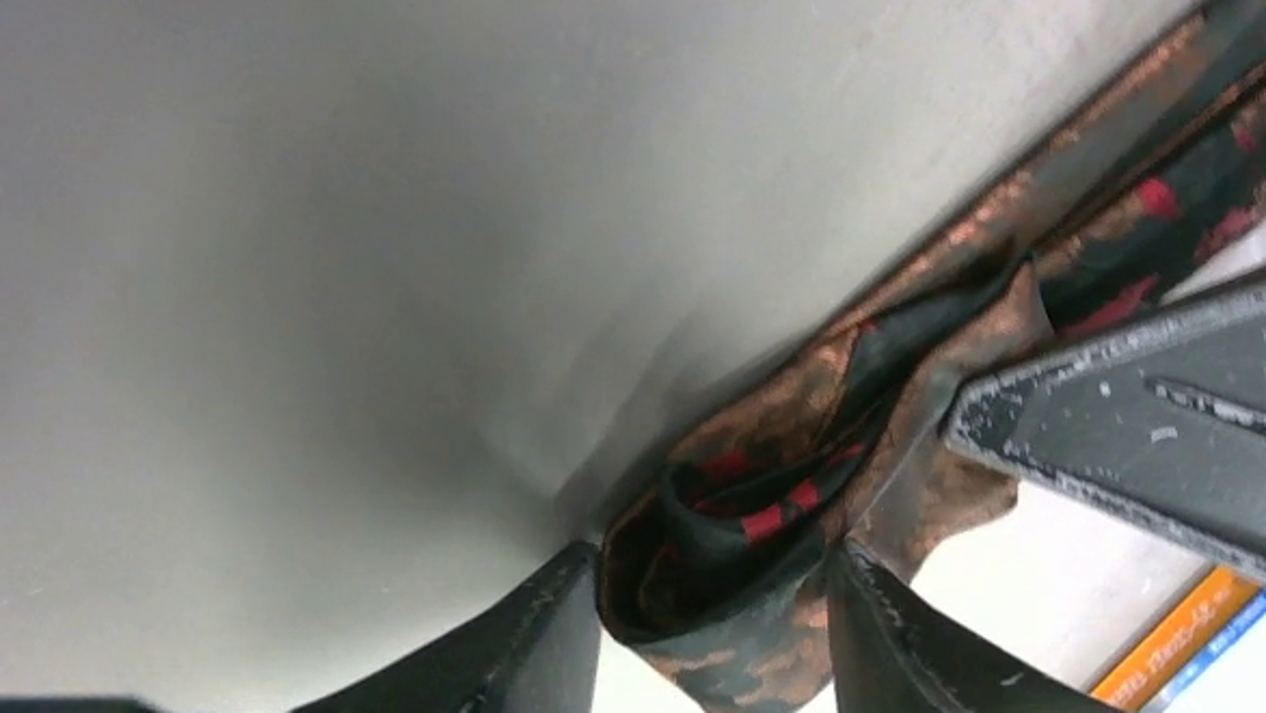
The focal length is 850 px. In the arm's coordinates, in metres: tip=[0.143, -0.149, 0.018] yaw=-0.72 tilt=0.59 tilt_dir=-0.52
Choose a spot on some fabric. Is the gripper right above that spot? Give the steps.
Fabric: at (1260, 87)
Spot straight below the gripper: (707, 548)
Offset right in the image ≈ 0.120 m
Offset up in the image ≈ 0.056 m
Image right, in the arm's axes = (cos(yaw), sin(yaw)) = (cos(-0.72), sin(-0.72)) = (0.752, -0.659)
Image up, in the arm's axes = (-sin(yaw), cos(yaw)) = (0.659, 0.752)
Move = offset right × image right + offset up × image up = 0.120 × (0.752, -0.659) + 0.056 × (0.659, 0.752) = (0.127, -0.037) m
New position = tip + move = (0.143, -0.149) + (0.127, -0.037) = (0.270, -0.186) m
Distance to move = √(0.127² + (-0.037)²) = 0.132 m
Lined up (within 0.02 m)? 0.132 ≥ 0.02, so no
